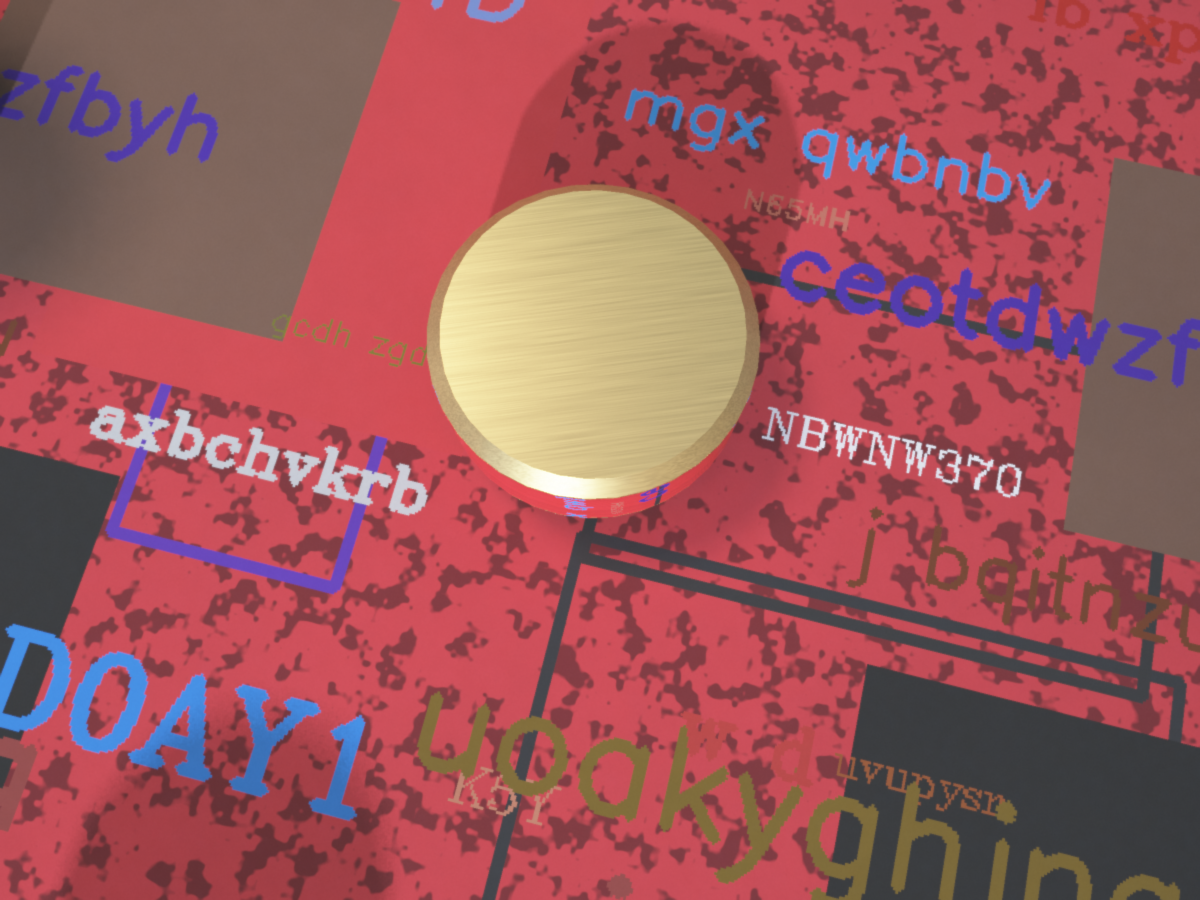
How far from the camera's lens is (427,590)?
0.265 m

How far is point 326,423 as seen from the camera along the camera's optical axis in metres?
0.276

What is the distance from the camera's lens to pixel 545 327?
0.246 m

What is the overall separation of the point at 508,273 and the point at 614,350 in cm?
3.4

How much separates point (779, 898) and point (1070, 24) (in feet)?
0.899

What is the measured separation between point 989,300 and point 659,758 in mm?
161

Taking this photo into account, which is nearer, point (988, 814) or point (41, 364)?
point (988, 814)

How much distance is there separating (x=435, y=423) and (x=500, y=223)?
0.060 meters

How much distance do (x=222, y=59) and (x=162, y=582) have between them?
0.532ft

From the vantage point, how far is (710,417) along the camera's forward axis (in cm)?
24.1

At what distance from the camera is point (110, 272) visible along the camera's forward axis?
288 mm

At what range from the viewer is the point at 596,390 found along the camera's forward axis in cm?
24.2

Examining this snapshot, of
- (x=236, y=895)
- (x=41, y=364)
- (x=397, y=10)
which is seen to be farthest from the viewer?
(x=397, y=10)

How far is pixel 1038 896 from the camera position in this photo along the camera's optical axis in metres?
0.247

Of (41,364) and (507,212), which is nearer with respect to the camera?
(507,212)

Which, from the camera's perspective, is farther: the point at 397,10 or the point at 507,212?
the point at 397,10

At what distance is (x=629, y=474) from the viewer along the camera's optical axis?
0.778ft

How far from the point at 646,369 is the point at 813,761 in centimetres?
11.0

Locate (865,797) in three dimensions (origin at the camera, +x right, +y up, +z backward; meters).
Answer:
(0.068, -0.089, -0.252)

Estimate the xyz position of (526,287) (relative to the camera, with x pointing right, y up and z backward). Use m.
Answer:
(-0.019, 0.041, -0.249)

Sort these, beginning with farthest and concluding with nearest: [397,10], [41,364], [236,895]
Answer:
[397,10] > [41,364] > [236,895]

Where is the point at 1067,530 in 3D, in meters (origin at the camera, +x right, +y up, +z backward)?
(0.128, -0.022, -0.269)

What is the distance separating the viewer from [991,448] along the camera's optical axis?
0.275m
